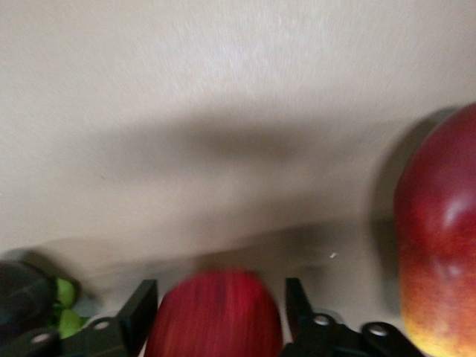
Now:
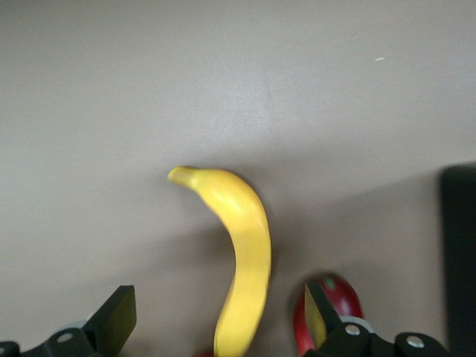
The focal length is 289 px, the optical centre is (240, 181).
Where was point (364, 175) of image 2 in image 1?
out of view
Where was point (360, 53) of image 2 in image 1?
out of view
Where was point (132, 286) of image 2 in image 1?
on the gripper
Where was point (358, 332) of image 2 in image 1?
on the gripper
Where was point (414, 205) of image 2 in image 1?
out of view
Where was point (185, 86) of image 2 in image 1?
out of view
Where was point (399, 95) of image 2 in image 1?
out of view
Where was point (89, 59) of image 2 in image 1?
out of view
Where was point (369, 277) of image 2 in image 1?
out of view
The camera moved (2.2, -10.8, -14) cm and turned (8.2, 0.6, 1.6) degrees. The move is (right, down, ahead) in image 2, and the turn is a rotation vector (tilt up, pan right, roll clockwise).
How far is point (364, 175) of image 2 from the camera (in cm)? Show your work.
Same point in image 1: out of view, so can't triangulate
Depth by eye: about 26.6 cm
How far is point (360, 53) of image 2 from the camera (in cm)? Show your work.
Same point in image 1: out of view, so can't triangulate
Depth by eye: about 25.1 cm
